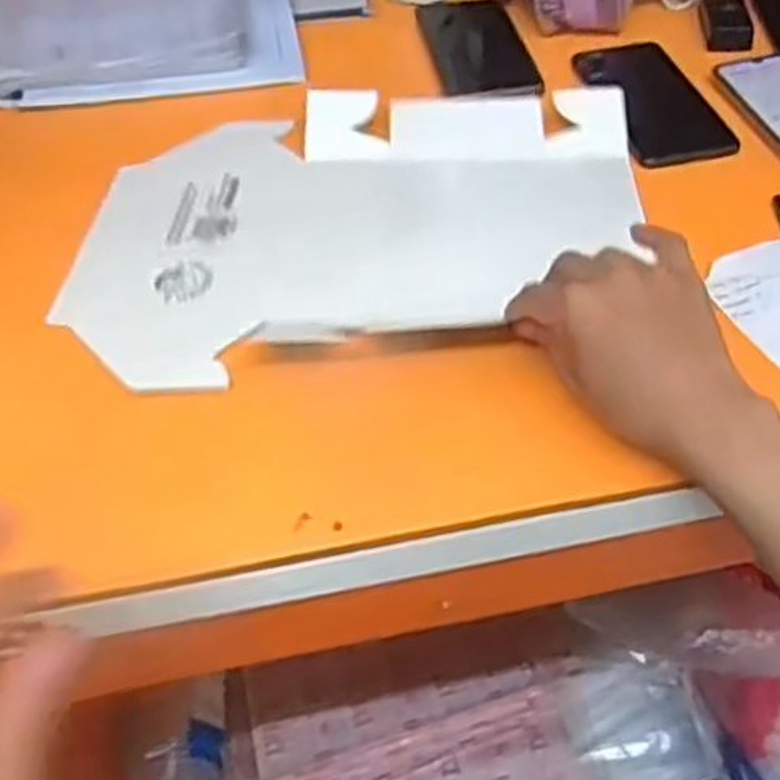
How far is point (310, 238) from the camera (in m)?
0.585
